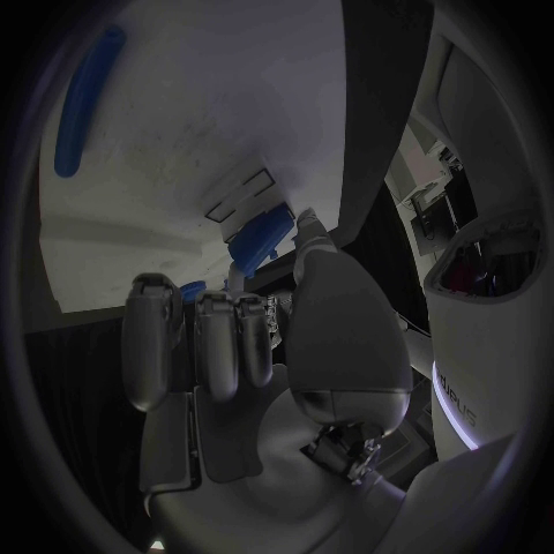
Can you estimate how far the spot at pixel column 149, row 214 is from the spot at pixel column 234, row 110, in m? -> Approximately 0.086 meters.
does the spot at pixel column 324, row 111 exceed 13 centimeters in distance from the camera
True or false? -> False.
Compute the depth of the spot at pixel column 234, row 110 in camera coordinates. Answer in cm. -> Approximately 6.0 centimeters.
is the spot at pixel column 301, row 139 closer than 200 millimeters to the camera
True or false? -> True.
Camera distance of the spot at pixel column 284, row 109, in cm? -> Approximately 6.8 centimeters.
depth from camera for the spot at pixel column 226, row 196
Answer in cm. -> Approximately 10.3 centimeters.
